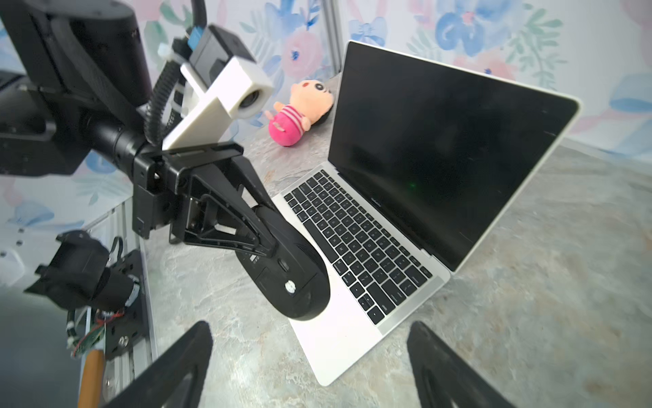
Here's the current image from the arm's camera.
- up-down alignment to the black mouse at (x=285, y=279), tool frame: 1.6 in down
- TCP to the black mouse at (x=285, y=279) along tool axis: 2.8 in
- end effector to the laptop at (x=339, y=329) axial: 5.6 in
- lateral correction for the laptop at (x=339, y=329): right
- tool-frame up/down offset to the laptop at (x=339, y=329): 7.5 in down
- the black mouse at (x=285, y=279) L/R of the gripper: left
